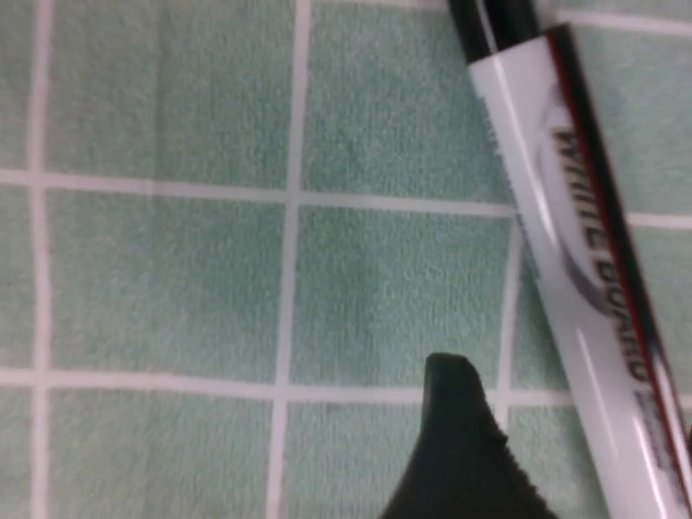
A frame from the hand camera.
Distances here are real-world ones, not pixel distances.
1. Point x=687, y=115 from point x=205, y=28, distance?
The distance is about 0.101 m.
2. I'd like the distance from the camera to point x=398, y=332.
It's 0.138 m away.
3. How long would a straight line from the pen at pixel x=573, y=270 to point x=240, y=254 be?
Roughly 0.065 m in a straight line.
4. Say the depth of the pen at pixel x=573, y=270.
Depth: 0.126 m.
